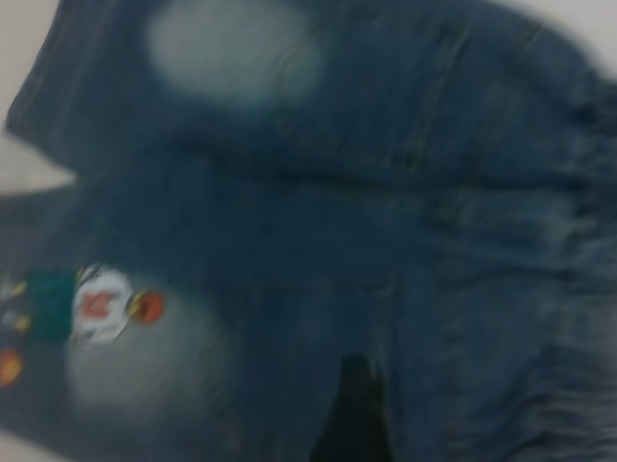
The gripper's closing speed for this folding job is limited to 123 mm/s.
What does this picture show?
A blurry close view of dark blue jeans with faded patches and a colorful cartoon-like decoration on one leg, lying on a pale surface.
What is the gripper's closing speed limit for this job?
The closing speed limit is 123 mm/s.
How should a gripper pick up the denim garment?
Pinch a fold of the fabric firmly and lift slowly so it doesn't slip or snag.
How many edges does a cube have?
A cube has 12 edges.
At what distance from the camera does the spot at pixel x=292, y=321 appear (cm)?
42.6 cm
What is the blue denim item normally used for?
Wearing on the legs
